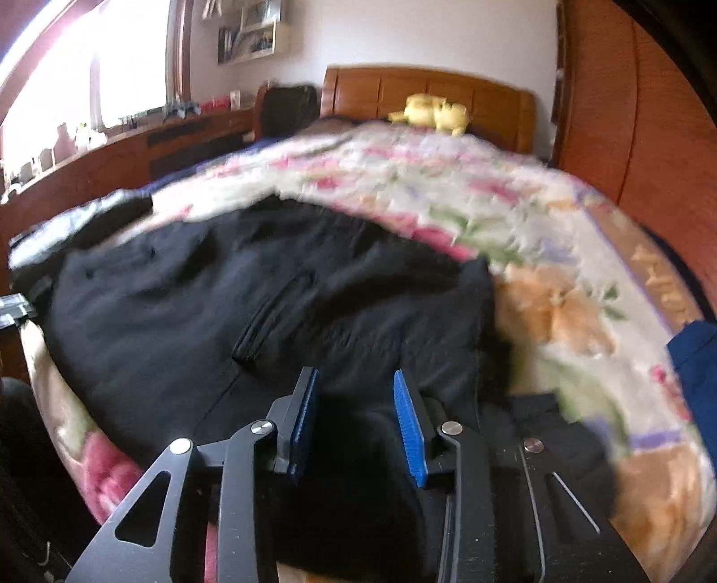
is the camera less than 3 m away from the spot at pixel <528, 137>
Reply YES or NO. YES
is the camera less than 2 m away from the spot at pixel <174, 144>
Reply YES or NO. YES
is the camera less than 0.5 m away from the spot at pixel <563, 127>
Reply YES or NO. NO
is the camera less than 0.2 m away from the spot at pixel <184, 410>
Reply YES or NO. YES
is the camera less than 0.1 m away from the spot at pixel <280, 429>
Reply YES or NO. YES
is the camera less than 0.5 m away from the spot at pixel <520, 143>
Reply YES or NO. NO
